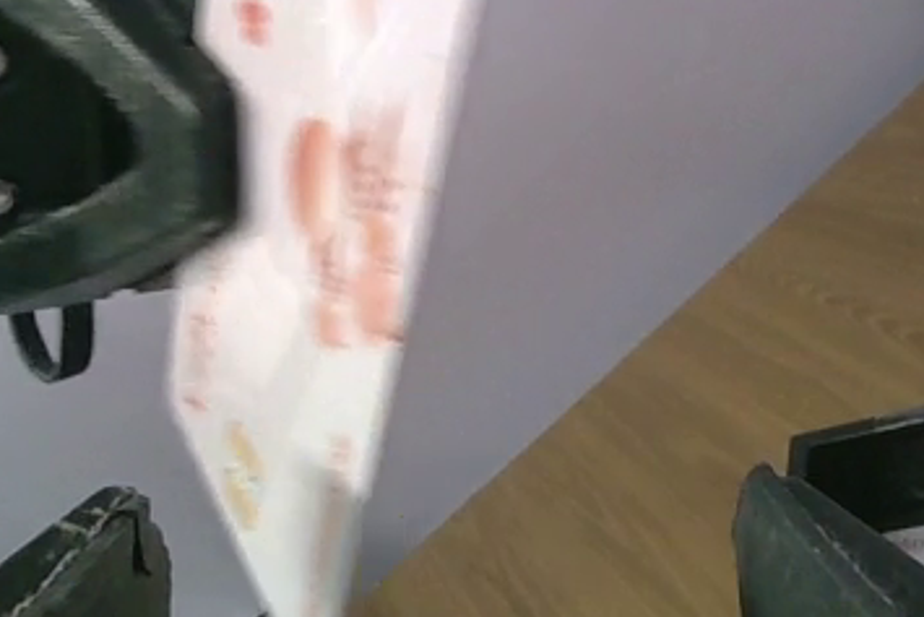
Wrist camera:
Before grasping the card at (337, 3), what lateral and vertical alignment move is needed?
Options: left by 11 mm and down by 46 mm | left by 11 mm and up by 46 mm
left by 11 mm and up by 46 mm

how much further forward from the fingertips to the card at (337, 3)
Options: 45 mm | 21 mm
21 mm

